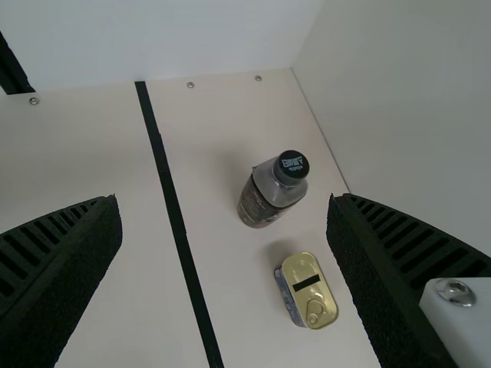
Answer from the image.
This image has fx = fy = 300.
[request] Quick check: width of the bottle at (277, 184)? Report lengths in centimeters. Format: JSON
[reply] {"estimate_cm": 6.5}
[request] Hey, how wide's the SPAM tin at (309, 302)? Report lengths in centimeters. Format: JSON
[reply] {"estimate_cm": 6.5}
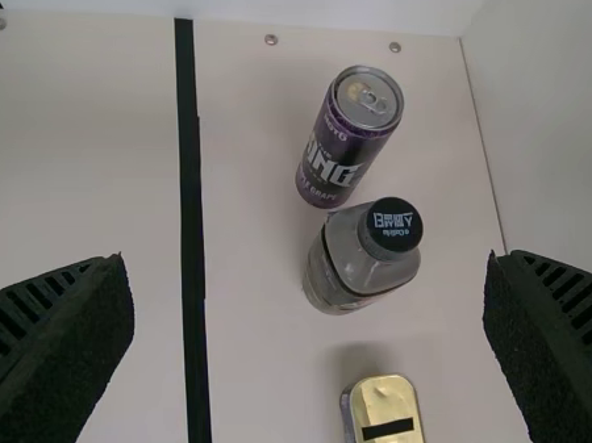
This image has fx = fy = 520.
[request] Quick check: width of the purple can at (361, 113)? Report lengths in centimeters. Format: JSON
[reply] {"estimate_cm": 5.3}
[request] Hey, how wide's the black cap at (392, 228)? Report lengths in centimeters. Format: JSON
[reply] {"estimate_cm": 3.9}
